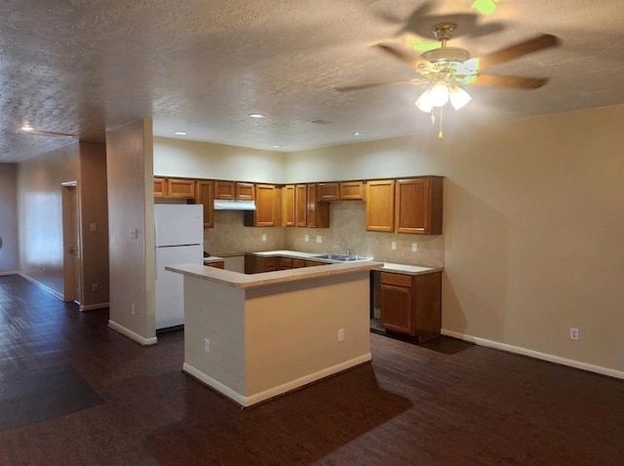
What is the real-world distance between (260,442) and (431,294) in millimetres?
3086

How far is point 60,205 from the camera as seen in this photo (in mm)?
7363

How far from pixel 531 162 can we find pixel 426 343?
2.36m

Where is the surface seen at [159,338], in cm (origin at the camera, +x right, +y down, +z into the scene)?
(-185, 128, 524)

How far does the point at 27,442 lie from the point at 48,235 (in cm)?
611

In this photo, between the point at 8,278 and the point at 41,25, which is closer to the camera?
the point at 41,25

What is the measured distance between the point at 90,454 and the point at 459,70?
3.59 metres

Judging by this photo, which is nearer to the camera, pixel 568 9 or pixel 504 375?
pixel 568 9

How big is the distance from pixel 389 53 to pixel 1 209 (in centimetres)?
1031

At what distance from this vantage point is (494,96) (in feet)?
12.4

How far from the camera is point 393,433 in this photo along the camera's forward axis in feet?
10.1

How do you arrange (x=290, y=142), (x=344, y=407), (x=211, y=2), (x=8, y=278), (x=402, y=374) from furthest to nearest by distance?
(x=8, y=278), (x=290, y=142), (x=402, y=374), (x=344, y=407), (x=211, y=2)

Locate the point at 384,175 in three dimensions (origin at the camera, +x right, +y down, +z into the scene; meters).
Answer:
(1.02, -0.80, 6.09)

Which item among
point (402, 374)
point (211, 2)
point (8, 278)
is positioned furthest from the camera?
point (8, 278)

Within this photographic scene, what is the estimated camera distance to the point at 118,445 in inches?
115

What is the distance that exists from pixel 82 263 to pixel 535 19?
6.62 meters

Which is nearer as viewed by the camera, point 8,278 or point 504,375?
point 504,375

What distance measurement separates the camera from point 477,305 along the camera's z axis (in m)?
5.16

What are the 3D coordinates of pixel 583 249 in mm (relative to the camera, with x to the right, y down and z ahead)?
(2710, 161, 4320)

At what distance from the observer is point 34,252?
8.91 metres

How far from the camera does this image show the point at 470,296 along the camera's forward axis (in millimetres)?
5219

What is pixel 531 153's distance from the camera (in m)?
4.65

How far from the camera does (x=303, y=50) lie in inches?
106
